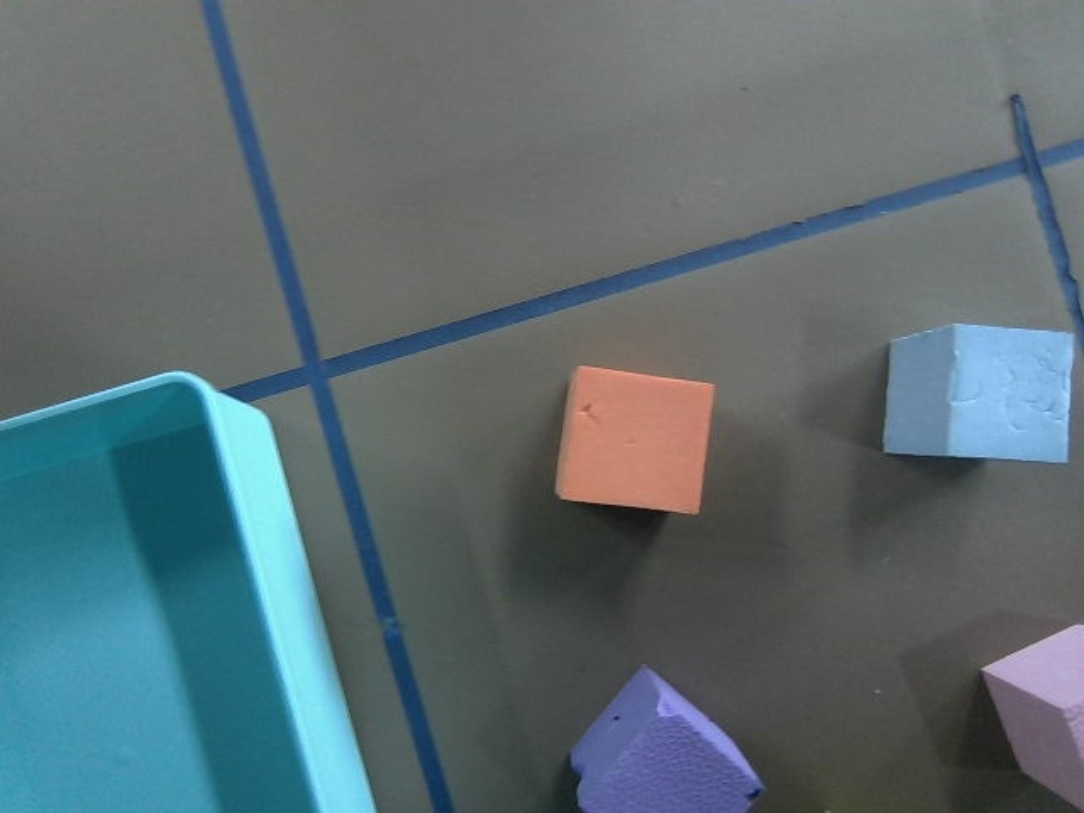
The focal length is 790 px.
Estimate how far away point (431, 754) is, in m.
0.401
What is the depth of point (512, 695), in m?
0.405
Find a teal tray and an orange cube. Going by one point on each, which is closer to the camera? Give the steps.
Teal tray: at (171, 681), depth ~ 39.4 cm
Orange cube: at (634, 439), depth ~ 35.4 cm
Comparison: 35.4 < 39.4
Closer: orange cube
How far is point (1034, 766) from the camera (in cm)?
40.0
